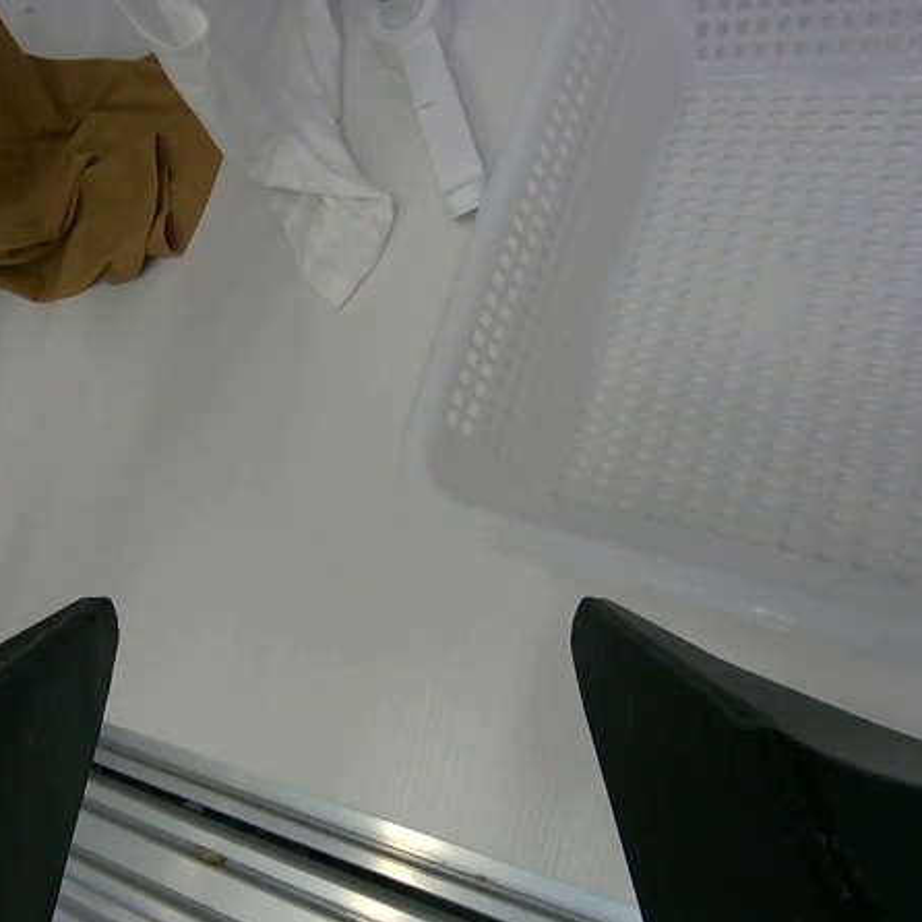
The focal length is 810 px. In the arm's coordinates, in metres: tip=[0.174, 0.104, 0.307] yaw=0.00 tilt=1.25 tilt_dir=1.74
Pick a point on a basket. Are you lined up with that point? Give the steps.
Basket: pixel (509, 313)
Going straight down, the gripper lands at: (616, 719)
Error right in the picture ~ -0.017 m
Error up in the picture ~ 0.191 m
Picture right, in the arm's axes = (cos(yaw), sin(yaw)) = (cos(0.00), sin(0.00)) = (1.000, 0.000)
Picture up, in the arm's axes = (-sin(yaw), cos(yaw)) = (0.000, 1.000)
Move = error right * picture right + error up * picture up = -0.017 * (1.000, 0.000) + 0.191 * (0.000, 1.000) = (-0.017, 0.191) m
New position = tip + move = (0.174, 0.104) + (-0.017, 0.191) = (0.157, 0.295) m
Distance to move = sqrt((-0.017)**2 + 0.191**2) = 0.192 m
Lined up (within 0.02 m)? 0.192 >= 0.02, so no
